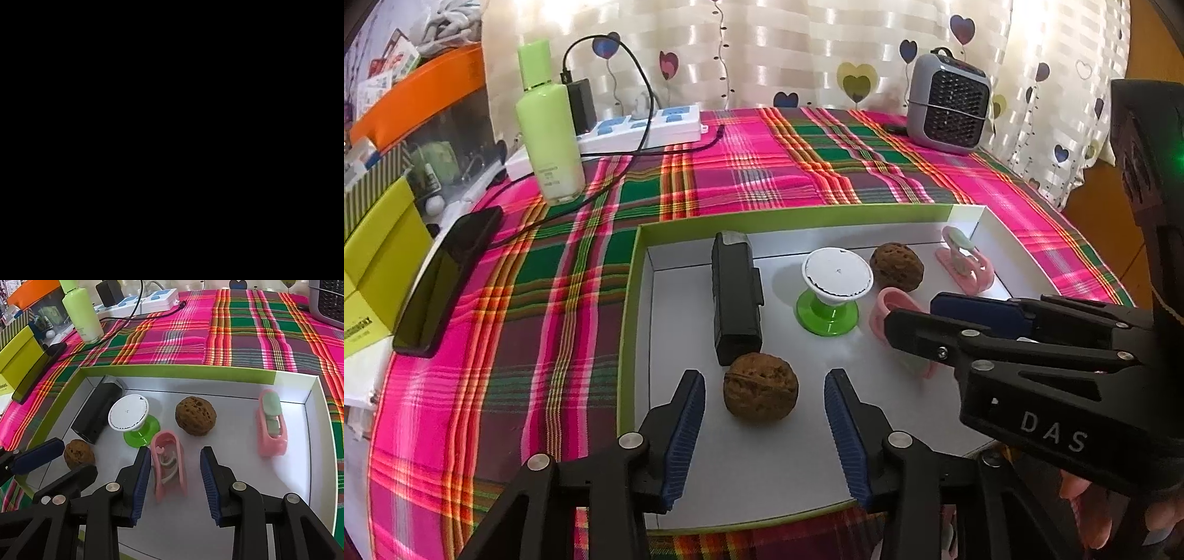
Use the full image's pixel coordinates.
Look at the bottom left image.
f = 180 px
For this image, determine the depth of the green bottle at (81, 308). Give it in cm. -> Depth: 24.5 centimetres.
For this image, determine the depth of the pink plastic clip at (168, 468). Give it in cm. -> Depth: 12.2 centimetres.
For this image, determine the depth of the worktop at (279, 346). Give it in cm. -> Depth: 18.1 centimetres.
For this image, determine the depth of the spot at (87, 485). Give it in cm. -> Depth: 12.2 centimetres.
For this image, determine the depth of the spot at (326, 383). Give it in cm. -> Depth: 13.8 centimetres.
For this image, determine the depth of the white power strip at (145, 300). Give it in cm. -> Depth: 30.6 centimetres.
